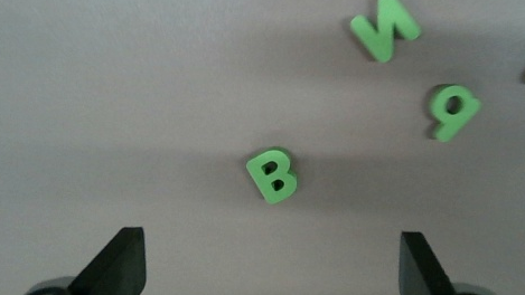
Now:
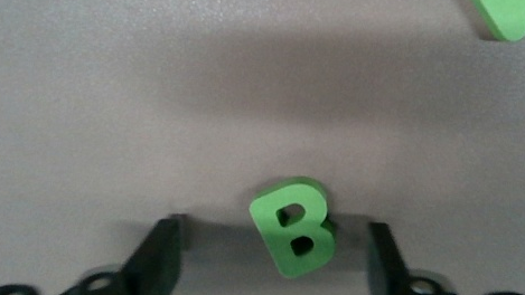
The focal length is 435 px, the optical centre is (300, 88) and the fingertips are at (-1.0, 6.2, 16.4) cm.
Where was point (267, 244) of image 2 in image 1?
[258, 185]
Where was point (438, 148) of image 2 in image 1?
[352, 124]
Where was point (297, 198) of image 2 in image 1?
[272, 158]
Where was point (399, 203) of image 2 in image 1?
[332, 157]
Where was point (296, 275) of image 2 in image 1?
[275, 202]
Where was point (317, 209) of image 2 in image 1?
[284, 164]
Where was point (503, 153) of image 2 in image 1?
[389, 125]
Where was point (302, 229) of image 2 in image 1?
[277, 175]
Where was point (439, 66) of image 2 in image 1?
[347, 78]
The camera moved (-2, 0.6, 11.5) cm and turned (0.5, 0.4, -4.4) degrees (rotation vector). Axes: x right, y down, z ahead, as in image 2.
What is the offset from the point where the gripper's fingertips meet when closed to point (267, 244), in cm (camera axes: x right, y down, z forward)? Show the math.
In image 1: (258, 185)
Lens distortion: small
Corrected for the turn = (258, 185) rotated by (-0.5, -0.4, 4.4) degrees = (247, 185)
Parallax in y = 185 - 244 = -59 px
Pixels from centre = 185 - 88 = 97 px
Depth = (focal length * move down - pixels from centre * move ahead) / parallax = (435 * 0.6 - 97 * 11.5) / (-59) = (261 - 1115.5) / (-59) = -854.5 / (-59) = 14.5 cm
Right of the camera = (x - centre x) * depth / focal length = (267 - 300) * 14.5 / 435 = -1.1 cm
Down from the camera = (y - centre y) * depth / focal length = (244 - 88) * 14.5 / 435 = 5.2 cm
From the fingertips = (right, down, depth) - fingertips = (-1.1, 5.2, 14.5) - (-1.0, 6.2, 16.4) = (-0.1, -1.0, -1.9) cm
Would closing now pinch that exact spot? maybe
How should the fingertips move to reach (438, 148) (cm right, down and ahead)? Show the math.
In image 1: (352, 124)
Lens distortion: small
Corrected for the turn = (352, 124) rotated by (-0.5, -0.4, 4.4) degrees = (346, 132)
Parallax in x = 346 - 438 = -92 px
Pixels from centre = 346 - 300 = 46 px
Depth = (focal length * move right - pixels from centre * move ahead) / parallax = (435 * (-2) - 46 * 11.5) / (-92) = (-870 - 529) / (-92) = -1399 / (-92) = 15.2 cm
Right of the camera = (x - centre x) * depth / focal length = (438 - 300) * 15.2 / 435 = 4.8 cm
Down from the camera = (y - centre y) * depth / focal length = (148 - 88) * 15.2 / 435 = 2.1 cm
From the fingertips = (right, down, depth) - fingertips = (4.8, 2.1, 15.2) - (-1.0, 6.2, 16.4) = (5.8, -4.1, -1.2) cm
Would closing now pinch that exact spot? no
